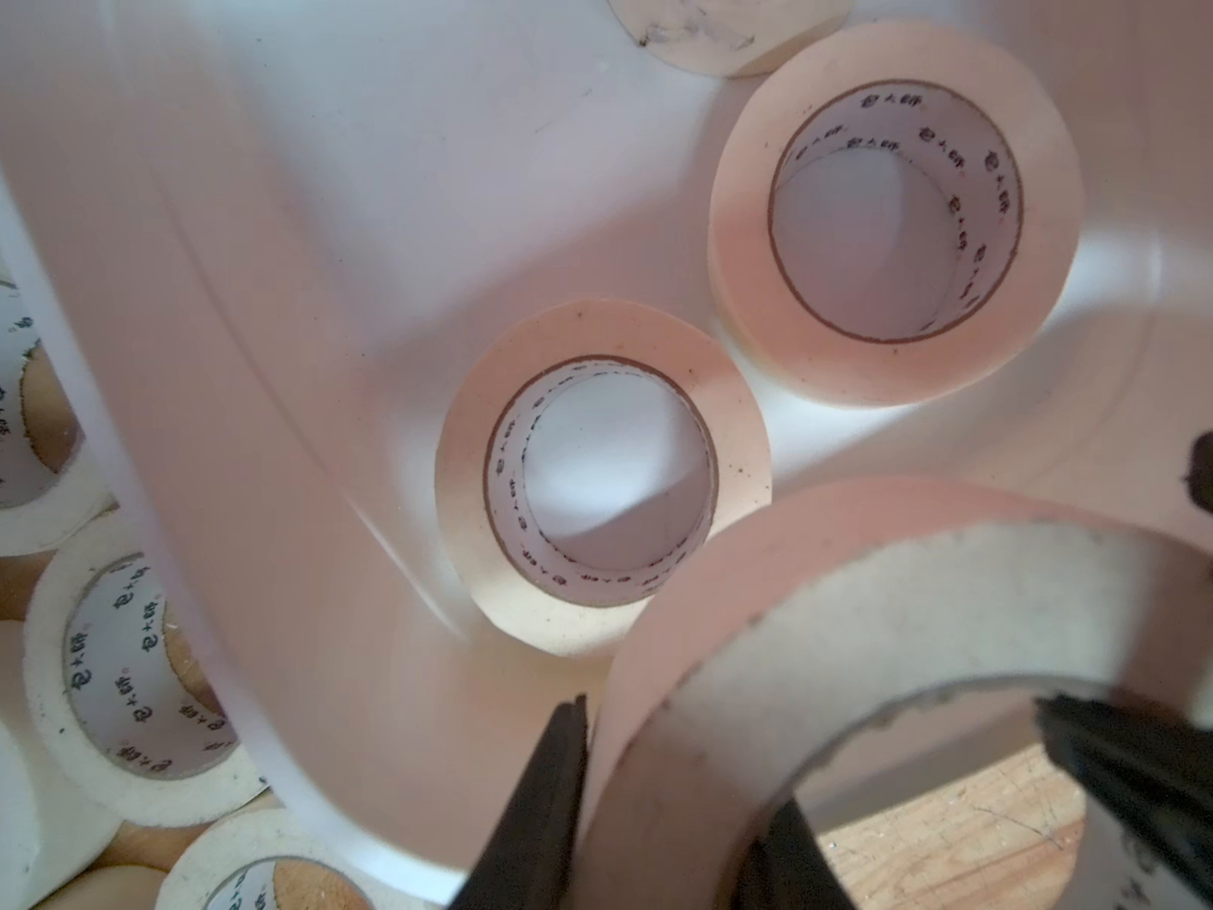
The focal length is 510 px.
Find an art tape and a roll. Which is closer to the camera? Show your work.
Art tape: pixel (152, 753), depth ≈ 19.6 cm
Roll: pixel (906, 89), depth ≈ 15.2 cm
Depths: 15.2 < 19.6
Closer to the camera: roll
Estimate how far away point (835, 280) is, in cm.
17.9
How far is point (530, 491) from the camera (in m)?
0.192
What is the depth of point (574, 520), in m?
0.193
